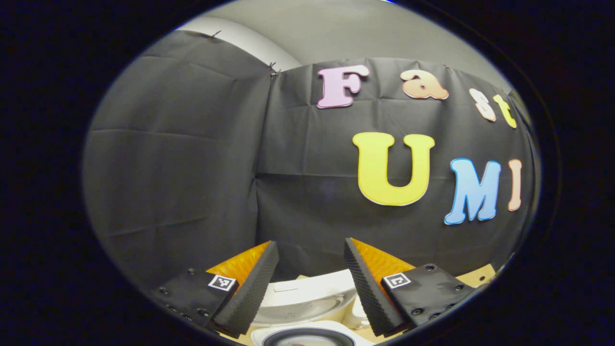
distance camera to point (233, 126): 26 inches
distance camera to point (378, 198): 22 inches
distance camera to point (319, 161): 26 inches
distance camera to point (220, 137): 24 inches
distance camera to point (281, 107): 31 inches
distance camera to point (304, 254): 27 inches
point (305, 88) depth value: 29 inches
